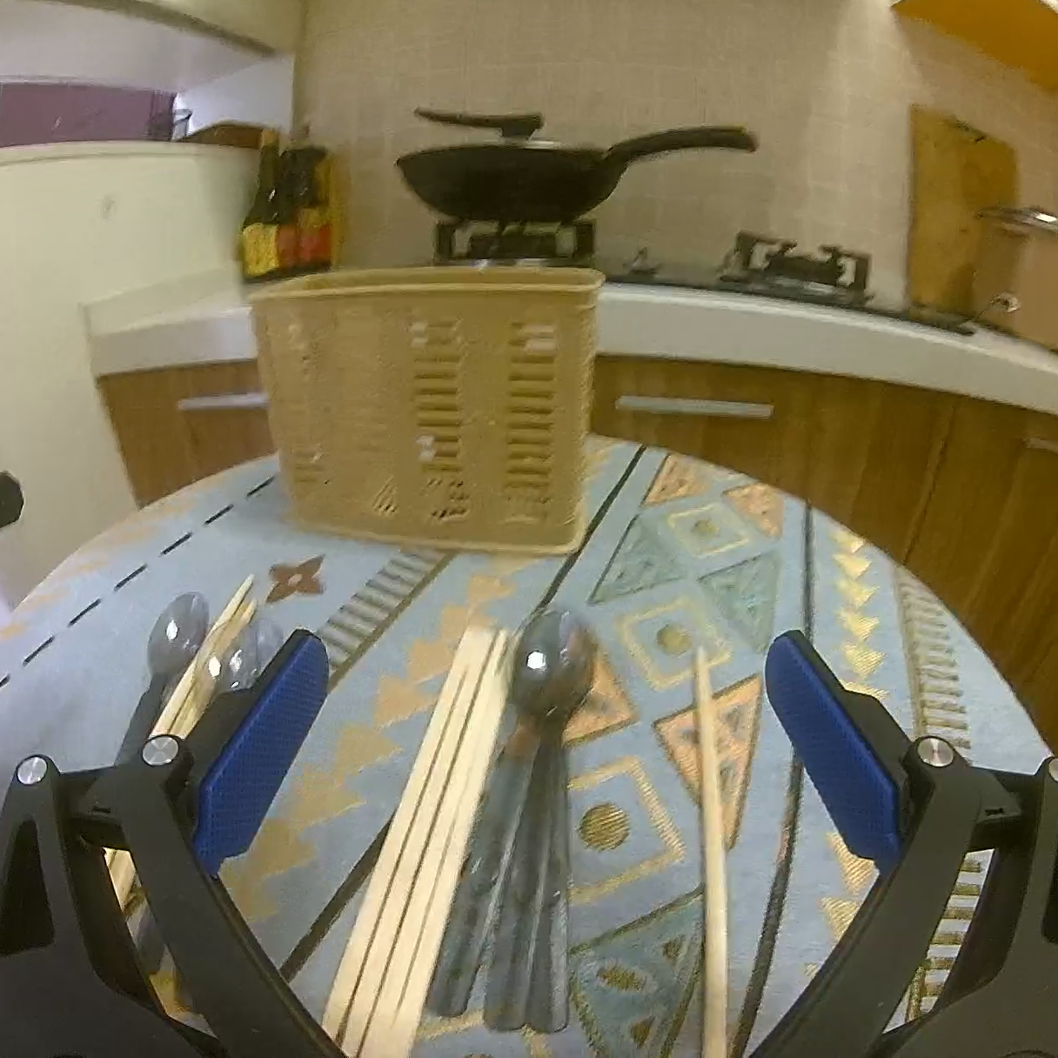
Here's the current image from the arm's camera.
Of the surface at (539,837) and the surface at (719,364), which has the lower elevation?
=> The surface at (539,837)
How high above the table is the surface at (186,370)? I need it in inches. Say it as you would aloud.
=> Two inches
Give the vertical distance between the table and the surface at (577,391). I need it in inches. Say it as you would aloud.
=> Four inches
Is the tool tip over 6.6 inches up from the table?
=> No
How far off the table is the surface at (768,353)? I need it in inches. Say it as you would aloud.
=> Three inches
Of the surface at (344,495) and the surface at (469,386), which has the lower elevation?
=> The surface at (344,495)
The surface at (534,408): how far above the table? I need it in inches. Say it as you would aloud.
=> Three inches
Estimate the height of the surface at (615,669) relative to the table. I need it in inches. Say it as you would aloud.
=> Zero inches
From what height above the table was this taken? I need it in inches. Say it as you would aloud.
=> Seven inches
